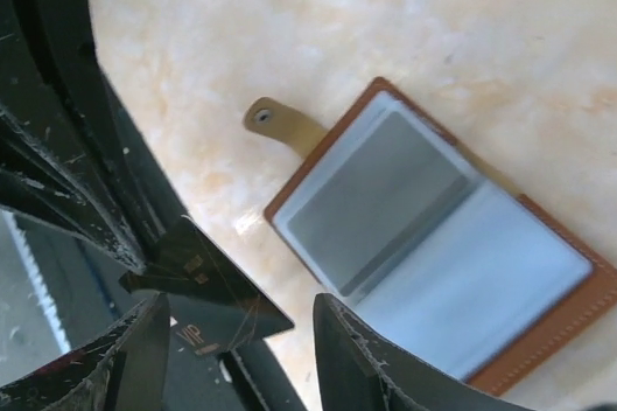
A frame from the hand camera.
Which way, and how far, should the hand shift sideways to be centered on the brown card holder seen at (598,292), in mm? Roughly is fine. Leave out the unit. Count left as positive. -133
Forward distance along the gripper's pointing direction, fingertips to the brown card holder, in mm? Roughly is fine. Leave out the unit. 24
